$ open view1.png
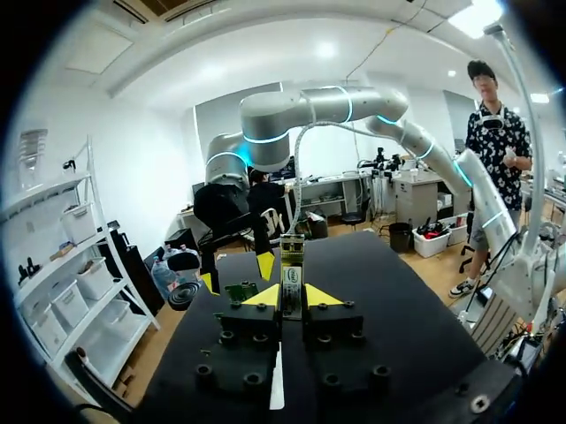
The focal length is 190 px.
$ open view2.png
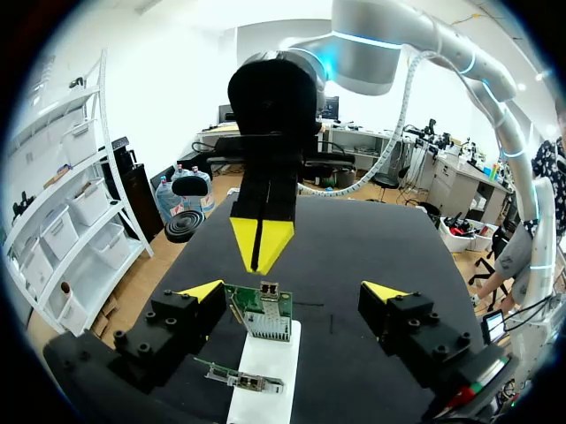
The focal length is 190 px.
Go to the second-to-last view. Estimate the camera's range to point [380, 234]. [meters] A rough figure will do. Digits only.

2.3

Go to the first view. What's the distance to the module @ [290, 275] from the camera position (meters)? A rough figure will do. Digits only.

0.1

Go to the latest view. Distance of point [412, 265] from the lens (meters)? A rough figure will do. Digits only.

0.3

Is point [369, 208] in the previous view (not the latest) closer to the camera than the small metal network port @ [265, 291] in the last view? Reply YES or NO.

NO

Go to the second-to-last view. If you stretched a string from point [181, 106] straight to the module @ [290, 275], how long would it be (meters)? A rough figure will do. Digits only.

3.6

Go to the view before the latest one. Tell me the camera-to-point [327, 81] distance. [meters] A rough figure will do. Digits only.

2.5

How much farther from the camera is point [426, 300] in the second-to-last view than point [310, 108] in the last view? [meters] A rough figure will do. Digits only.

0.2

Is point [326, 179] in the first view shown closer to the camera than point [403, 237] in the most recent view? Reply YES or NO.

NO

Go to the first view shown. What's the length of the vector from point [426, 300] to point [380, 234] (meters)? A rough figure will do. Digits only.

2.1

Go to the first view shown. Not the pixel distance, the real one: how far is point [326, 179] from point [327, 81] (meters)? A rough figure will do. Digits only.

1.8

